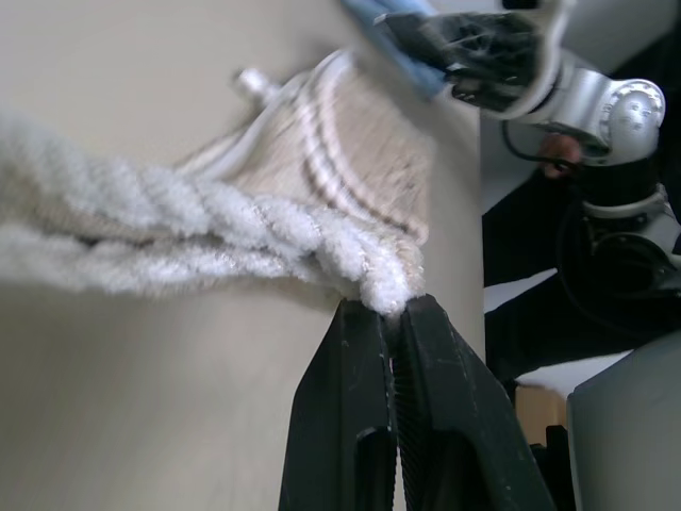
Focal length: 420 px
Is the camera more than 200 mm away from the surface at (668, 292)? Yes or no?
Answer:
yes
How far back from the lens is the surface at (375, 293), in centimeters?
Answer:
8.0
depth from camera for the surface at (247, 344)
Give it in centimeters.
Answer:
17.4
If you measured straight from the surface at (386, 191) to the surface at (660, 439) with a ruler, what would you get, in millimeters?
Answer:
217
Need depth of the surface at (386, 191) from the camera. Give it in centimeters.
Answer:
25.5
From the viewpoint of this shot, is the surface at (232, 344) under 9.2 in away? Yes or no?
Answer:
yes
